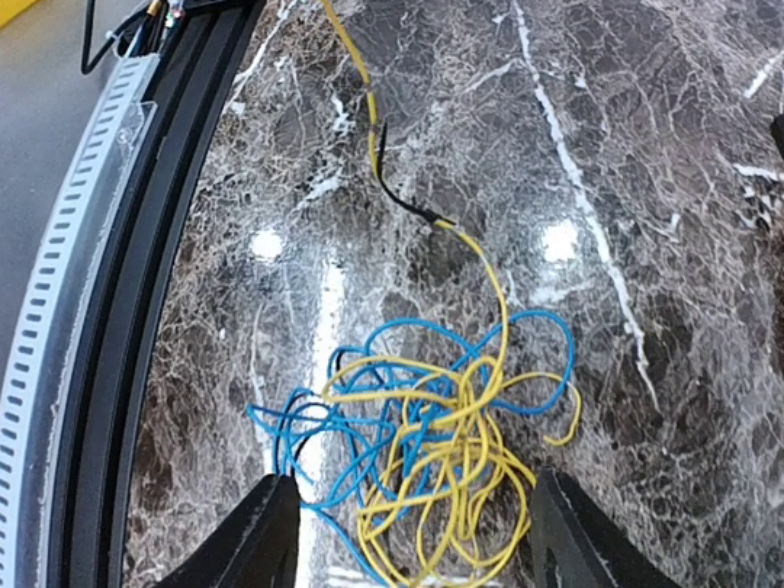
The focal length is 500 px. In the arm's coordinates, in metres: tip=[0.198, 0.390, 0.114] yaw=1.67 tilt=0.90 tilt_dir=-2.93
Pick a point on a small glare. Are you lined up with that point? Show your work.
Small glare: at (561, 237)
Spot straight below the gripper: (451, 483)
Error right in the image ≈ 0.054 m
Error up in the image ≈ 0.105 m
Image right, in the arm's axes = (cos(yaw), sin(yaw)) = (cos(1.67), sin(1.67)) = (-0.099, 0.995)
Image up, in the arm's axes = (-sin(yaw), cos(yaw)) = (-0.995, -0.099)
Move = error right × image right + error up × image up = 0.054 × (-0.099, 0.995) + 0.105 × (-0.995, -0.099) = (-0.110, 0.043) m
New position = tip + move = (0.198, 0.390) + (-0.110, 0.043) = (0.088, 0.433) m
Length of the move = √((-0.110)² + 0.043²) = 0.118 m
Lined up (within 0.02 m)? 0.118 ≥ 0.02, so no
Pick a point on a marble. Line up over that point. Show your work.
Marble: at (587, 60)
Spot straight below the gripper: (451, 483)
Error right in the image ≈ 0.087 m
Error up in the image ≈ 0.215 m
Image right, in the arm's axes = (cos(yaw), sin(yaw)) = (cos(1.67), sin(1.67)) = (-0.099, 0.995)
Image up, in the arm's axes = (-sin(yaw), cos(yaw)) = (-0.995, -0.099)
Move = error right × image right + error up × image up = 0.087 × (-0.099, 0.995) + 0.215 × (-0.995, -0.099) = (-0.223, 0.065) m
New position = tip + move = (0.198, 0.390) + (-0.223, 0.065) = (-0.025, 0.455) m
Length of the move = √((-0.223)² + 0.065²) = 0.232 m
Lined up before the move (within 0.02 m)? 0.232 ≥ 0.02, so no
